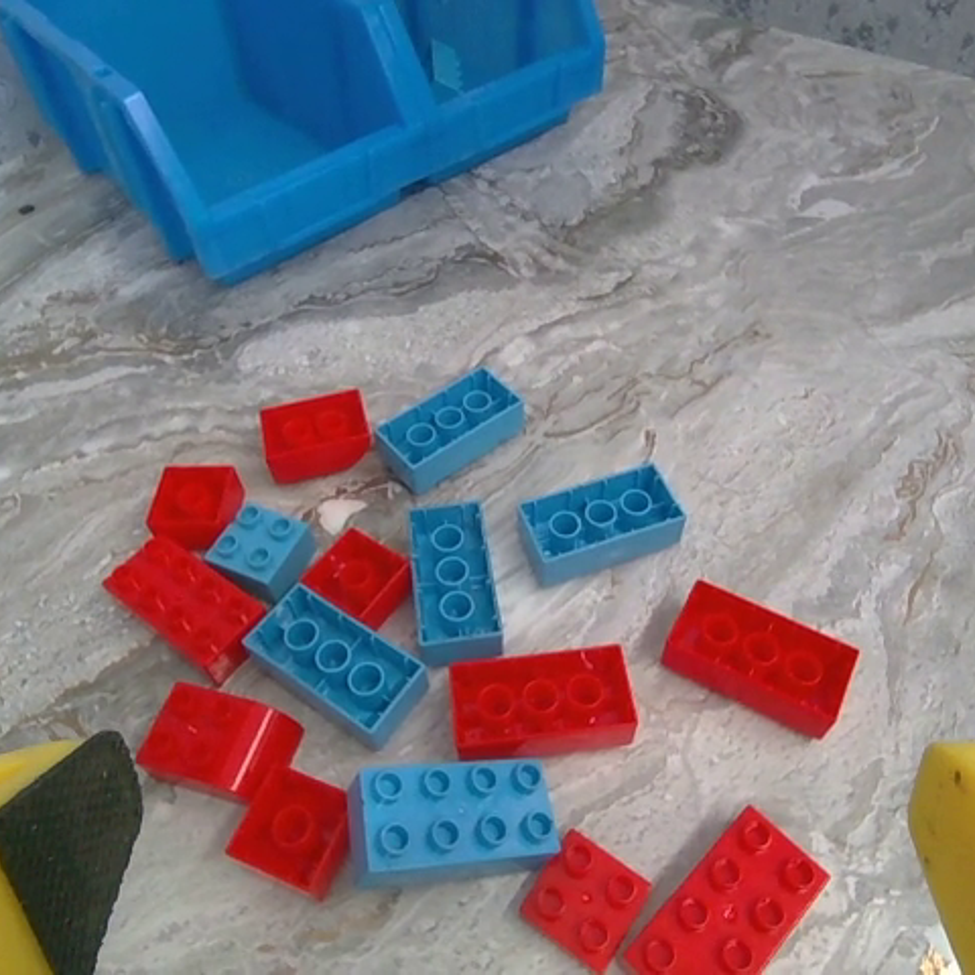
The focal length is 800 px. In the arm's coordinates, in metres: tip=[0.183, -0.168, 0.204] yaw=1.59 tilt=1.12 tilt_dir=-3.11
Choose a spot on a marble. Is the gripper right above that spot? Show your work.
Marble: pixel (819, 366)
Where the gripper would land: below the image
Offset right in the image ~ 0.153 m
Offset up in the image ~ 0.278 m
Image right, in the arm's axes = (cos(yaw), sin(yaw)) = (cos(1.59), sin(1.59)) = (-0.019, 1.000)
Image up, in the arm's axes = (-sin(yaw), cos(yaw)) = (-1.000, -0.019)
Move = offset right * image right + offset up * image up = 0.153 * (-0.019, 1.000) + 0.278 * (-1.000, -0.019) = (-0.281, 0.148) m
Target = tip + move = (0.183, -0.168) + (-0.281, 0.148) = (-0.098, -0.020) m
Distance to move = sqrt((-0.281)**2 + 0.148**2) = 0.318 m
Lined up (within 0.02 m)? 0.318 >= 0.02, so no
